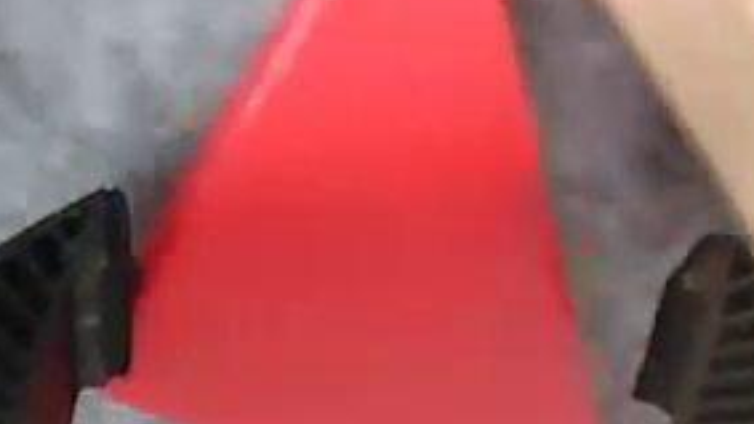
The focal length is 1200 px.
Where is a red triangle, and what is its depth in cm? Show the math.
Position in the image: (353, 310)
Endpoints: (145, 263), (540, 177)
Size in pixels = √((540 − 145)² + (263 − 177)²) = 404 px
True size ≈ 3.9 cm
Distance from the camera = focal length × true size / size in pixels = 1200 × 3.9 / 404 = 11.6 cm
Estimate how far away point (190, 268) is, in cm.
11.8
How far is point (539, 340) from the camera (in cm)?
12.1
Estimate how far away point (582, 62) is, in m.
0.12
